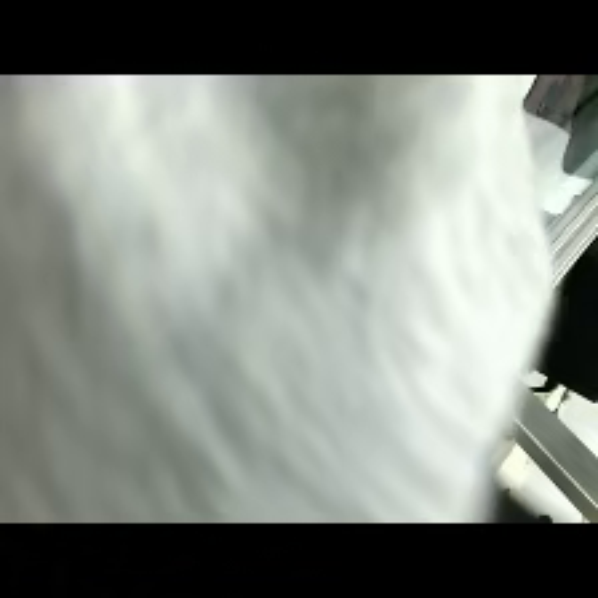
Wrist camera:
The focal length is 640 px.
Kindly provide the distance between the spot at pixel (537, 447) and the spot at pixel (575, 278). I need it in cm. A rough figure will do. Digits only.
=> 20
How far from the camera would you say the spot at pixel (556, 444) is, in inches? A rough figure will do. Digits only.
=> 16
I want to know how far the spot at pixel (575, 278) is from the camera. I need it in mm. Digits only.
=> 544
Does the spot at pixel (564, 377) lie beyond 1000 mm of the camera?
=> no
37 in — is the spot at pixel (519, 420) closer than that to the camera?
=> yes
